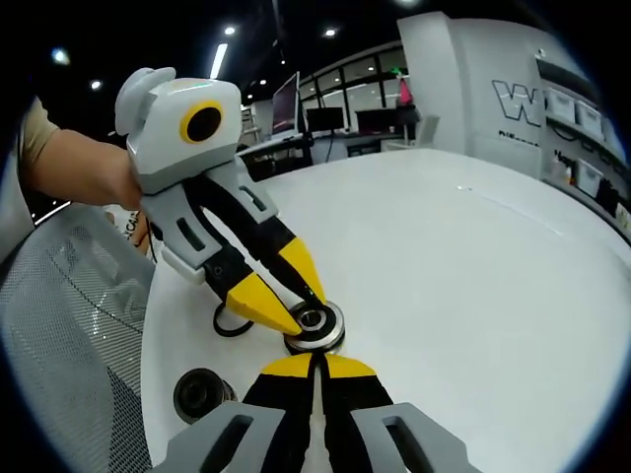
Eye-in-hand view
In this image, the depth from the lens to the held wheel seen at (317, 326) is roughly 125 mm.
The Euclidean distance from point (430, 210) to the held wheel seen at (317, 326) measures 260 mm.
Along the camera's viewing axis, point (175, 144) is 71 mm out.
